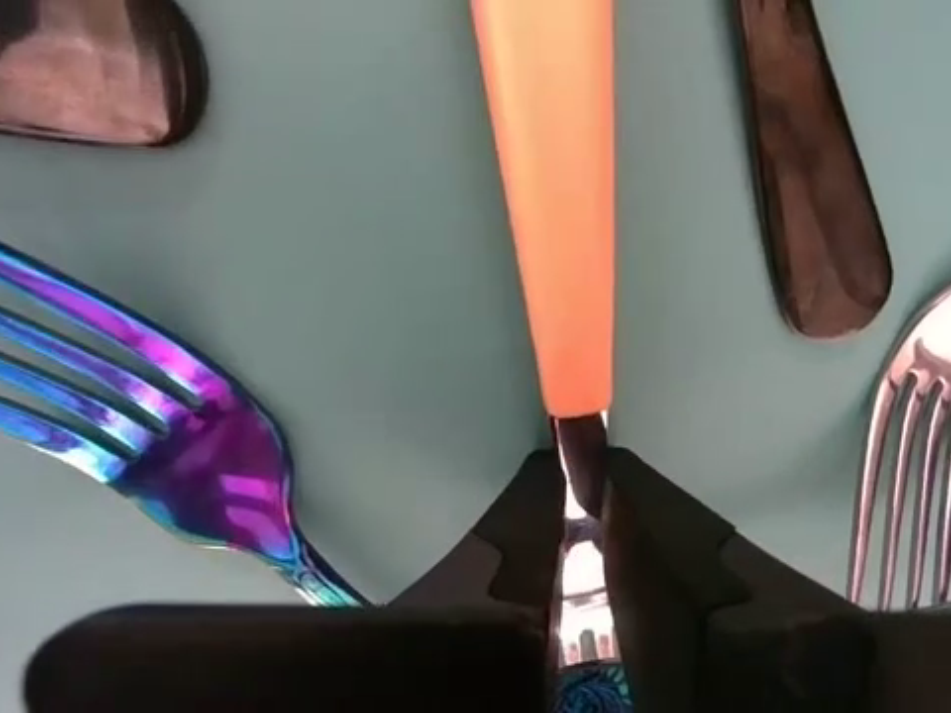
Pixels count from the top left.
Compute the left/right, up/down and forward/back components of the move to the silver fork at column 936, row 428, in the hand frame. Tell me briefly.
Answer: The fingertips need to go 6.5 centimeters to the right, 0.6 centimeters up and 0.6 centimeters forward.
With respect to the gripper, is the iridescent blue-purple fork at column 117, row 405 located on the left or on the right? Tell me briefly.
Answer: Looks like left.
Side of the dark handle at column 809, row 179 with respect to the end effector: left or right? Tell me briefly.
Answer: Going by the photo, right.
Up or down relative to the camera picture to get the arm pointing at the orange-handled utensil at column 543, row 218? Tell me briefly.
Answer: I'd say up.
